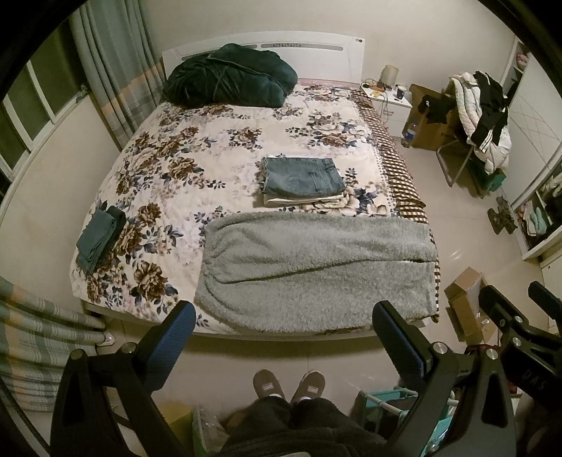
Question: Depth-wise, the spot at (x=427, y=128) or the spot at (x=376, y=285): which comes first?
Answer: The spot at (x=376, y=285)

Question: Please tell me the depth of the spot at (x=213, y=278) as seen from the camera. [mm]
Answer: 681 millimeters

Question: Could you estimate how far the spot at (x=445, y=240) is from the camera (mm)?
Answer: 1207 millimeters

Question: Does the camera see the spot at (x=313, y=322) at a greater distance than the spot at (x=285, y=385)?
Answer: No

